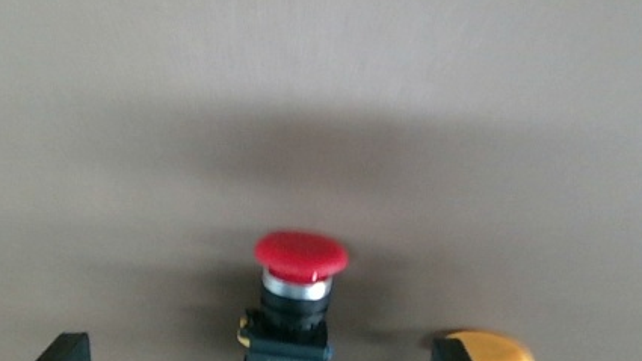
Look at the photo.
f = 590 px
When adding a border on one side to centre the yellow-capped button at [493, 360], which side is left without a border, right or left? Left
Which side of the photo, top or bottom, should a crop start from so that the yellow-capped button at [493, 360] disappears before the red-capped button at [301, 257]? Bottom
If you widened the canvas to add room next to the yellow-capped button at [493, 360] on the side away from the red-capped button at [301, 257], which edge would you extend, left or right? Right
